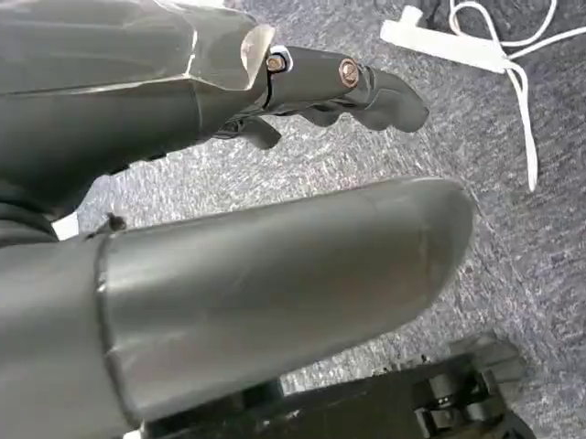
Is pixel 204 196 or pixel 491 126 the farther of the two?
pixel 204 196

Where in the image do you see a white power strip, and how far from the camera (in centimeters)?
[445, 41], 64.9 centimeters

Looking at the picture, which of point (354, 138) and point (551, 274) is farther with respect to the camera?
point (354, 138)

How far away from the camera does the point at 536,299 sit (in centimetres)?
51.4

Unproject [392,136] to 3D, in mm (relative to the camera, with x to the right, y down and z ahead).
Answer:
(176, -146, 690)

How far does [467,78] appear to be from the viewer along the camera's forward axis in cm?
62.4

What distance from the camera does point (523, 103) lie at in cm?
56.0

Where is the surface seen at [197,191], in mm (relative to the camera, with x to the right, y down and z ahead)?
(-225, -67, 963)

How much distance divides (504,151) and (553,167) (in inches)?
2.83

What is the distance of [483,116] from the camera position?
599 millimetres

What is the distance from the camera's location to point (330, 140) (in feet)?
2.509

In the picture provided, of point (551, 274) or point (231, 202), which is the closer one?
point (551, 274)

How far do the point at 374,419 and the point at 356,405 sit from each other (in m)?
0.010

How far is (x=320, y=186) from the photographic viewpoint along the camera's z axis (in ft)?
2.502

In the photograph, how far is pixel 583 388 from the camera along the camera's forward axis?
1.531 ft

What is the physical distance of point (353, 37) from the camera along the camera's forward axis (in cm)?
76.6

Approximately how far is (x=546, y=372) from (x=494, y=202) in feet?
0.790

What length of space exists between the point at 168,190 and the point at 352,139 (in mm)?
517
